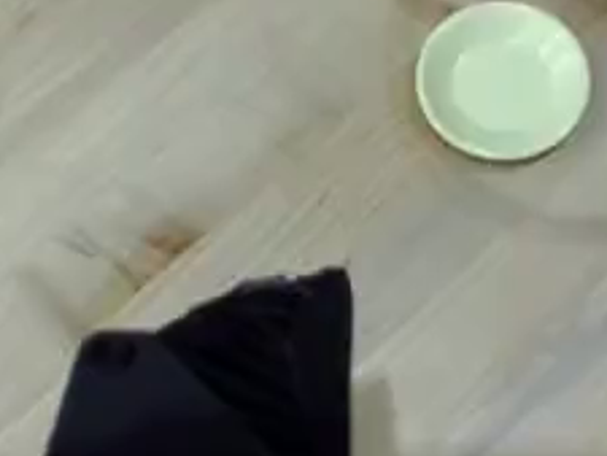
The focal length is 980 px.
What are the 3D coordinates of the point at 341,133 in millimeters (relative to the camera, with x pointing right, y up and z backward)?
(18, 44, -460)

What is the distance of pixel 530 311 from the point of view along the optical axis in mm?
427

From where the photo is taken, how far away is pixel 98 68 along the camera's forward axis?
482 mm

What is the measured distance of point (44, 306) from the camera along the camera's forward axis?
450mm

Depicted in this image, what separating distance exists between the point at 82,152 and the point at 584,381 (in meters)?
0.252

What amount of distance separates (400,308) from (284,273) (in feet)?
0.179

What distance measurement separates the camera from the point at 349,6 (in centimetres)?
47.9

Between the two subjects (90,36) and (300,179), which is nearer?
(300,179)

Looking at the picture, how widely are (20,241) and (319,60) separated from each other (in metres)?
0.163

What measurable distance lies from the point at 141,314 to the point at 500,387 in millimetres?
162

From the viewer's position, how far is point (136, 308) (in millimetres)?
445

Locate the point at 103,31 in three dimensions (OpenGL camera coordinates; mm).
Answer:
(-97, 97, -488)

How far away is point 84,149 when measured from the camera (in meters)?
0.471

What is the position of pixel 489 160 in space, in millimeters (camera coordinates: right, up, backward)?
(86, 31, -449)

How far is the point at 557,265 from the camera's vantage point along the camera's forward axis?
43.1 centimetres

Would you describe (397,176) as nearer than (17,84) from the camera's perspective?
Yes

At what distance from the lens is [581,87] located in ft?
1.457

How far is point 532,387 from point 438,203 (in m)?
0.092

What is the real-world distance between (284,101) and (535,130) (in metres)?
0.118

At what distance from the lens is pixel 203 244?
451 mm
